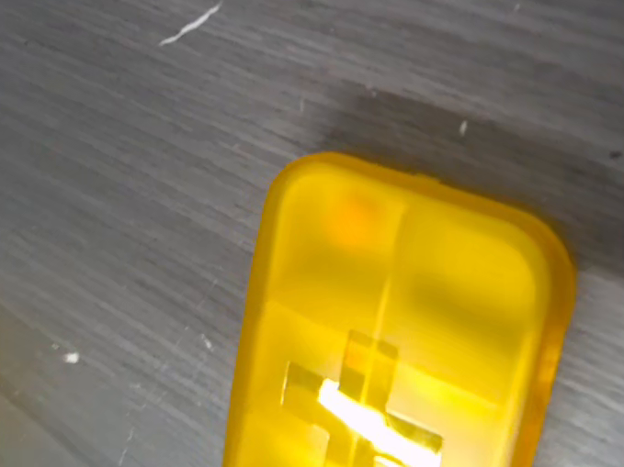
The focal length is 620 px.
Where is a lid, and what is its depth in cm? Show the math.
Position in the image: (414, 287)
Edges: (236, 368), (534, 447)
Size in pixels = √((534 − 236)² + (447 − 368)²) = 308 px
Actual size ≈ 6.9 cm
Depth = focal length × actual size ÷ size in pixels = 620 × 6.9 ÷ 308 = 13.9 cm
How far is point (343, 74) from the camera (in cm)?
15.4
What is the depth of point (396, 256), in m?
0.129
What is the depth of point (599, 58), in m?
0.128
